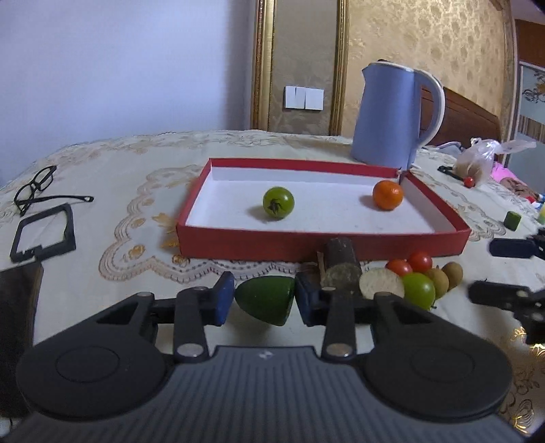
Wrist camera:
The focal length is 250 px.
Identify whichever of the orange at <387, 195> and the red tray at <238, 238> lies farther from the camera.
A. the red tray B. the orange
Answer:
B
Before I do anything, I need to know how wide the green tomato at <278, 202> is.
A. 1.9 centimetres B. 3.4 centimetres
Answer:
B
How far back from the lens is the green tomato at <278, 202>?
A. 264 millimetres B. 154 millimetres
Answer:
A
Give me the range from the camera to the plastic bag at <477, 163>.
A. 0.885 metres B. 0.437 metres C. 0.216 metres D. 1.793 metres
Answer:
B
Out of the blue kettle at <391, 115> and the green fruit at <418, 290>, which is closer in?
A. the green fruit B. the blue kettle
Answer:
A
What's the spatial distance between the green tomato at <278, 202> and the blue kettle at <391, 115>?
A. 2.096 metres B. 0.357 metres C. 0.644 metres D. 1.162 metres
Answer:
B
